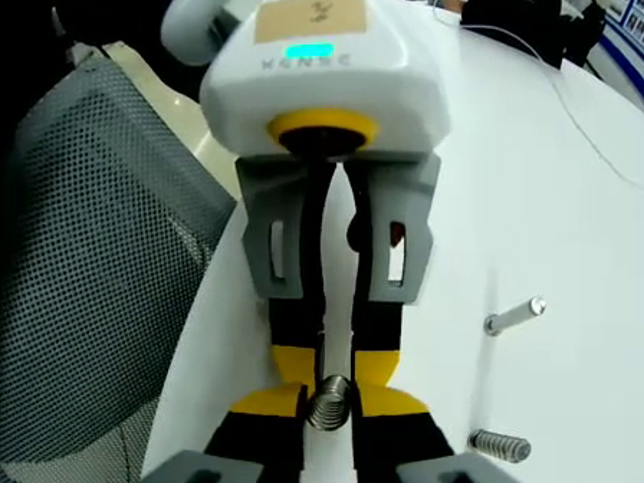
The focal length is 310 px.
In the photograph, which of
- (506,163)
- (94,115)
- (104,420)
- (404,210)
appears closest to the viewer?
(404,210)

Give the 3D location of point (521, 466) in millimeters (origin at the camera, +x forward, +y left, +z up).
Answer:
(143, -149, -171)

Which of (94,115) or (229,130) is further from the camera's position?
(94,115)

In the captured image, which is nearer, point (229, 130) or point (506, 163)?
point (229, 130)

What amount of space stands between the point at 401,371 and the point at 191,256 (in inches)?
7.36

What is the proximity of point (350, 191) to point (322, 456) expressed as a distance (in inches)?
7.94

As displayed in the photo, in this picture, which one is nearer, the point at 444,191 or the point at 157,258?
the point at 157,258

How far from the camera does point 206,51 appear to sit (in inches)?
2.86

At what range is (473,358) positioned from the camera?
7.31 inches

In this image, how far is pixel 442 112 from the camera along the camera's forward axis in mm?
70

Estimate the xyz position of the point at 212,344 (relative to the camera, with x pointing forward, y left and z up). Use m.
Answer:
(0.194, 0.077, -0.072)

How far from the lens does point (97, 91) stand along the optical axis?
5.08 inches

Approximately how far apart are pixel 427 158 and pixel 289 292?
3.11 inches

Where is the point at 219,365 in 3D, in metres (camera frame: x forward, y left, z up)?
(0.187, 0.071, -0.085)

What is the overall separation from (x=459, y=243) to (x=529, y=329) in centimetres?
9.4

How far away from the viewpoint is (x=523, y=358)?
182 mm

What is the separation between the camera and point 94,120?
13.7 centimetres

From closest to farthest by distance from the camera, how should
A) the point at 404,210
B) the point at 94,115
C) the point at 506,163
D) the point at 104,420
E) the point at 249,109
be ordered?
the point at 249,109
the point at 404,210
the point at 94,115
the point at 104,420
the point at 506,163

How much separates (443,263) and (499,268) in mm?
52

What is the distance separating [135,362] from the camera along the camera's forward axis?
0.635 feet

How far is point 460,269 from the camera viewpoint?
0.712 ft

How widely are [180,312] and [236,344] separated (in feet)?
0.24

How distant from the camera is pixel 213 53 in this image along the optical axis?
7.5 centimetres
